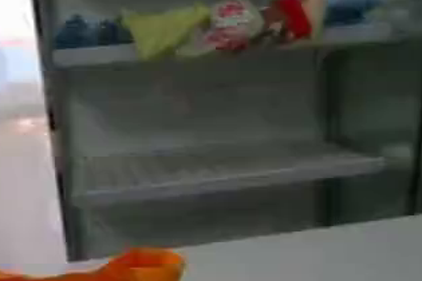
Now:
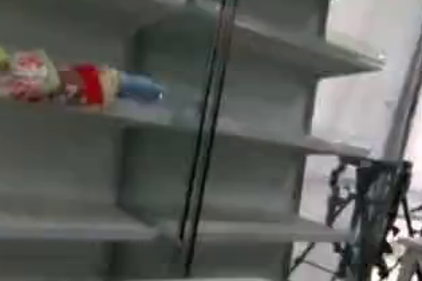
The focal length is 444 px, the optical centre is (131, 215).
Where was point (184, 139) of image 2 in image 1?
[409, 51]
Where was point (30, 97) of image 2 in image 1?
[236, 46]
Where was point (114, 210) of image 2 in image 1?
[325, 145]
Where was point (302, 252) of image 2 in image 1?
out of view
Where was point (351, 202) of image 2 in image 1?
out of view
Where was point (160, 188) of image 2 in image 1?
[382, 112]
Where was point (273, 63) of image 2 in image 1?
out of view
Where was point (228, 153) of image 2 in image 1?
out of view
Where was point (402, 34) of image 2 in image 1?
out of view
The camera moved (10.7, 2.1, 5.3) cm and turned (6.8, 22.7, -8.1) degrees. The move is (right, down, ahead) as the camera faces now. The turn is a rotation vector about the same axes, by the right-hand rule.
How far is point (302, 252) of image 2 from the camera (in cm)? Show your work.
In image 1: out of view, so can't triangulate
Estimated depth ≈ 218.6 cm
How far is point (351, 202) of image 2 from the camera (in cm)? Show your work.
In image 1: out of view, so can't triangulate
Estimated depth ≈ 215.0 cm
